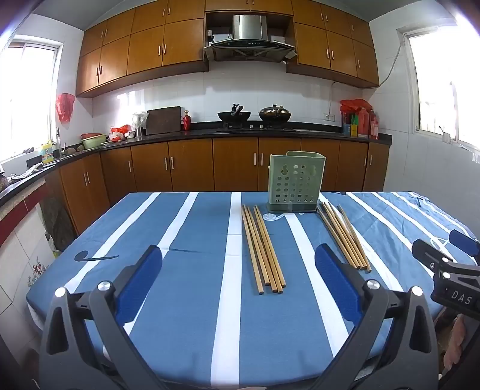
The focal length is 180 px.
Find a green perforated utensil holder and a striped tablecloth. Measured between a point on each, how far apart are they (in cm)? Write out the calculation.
Green perforated utensil holder: at (295, 183), depth ~ 42.1 cm
Striped tablecloth: at (186, 300), depth ~ 21.2 cm
Gap in the image plane ~ 26.6 cm
Depth gap = 42.1 - 21.2 = 20.9 cm
Total distance = sqrt(gap in the image plane**2 + depth gap**2) = sqrt(26.6**2 + 20.9**2) = 33.8 cm
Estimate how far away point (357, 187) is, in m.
1.688
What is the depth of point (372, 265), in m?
0.250
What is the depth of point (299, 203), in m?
0.443
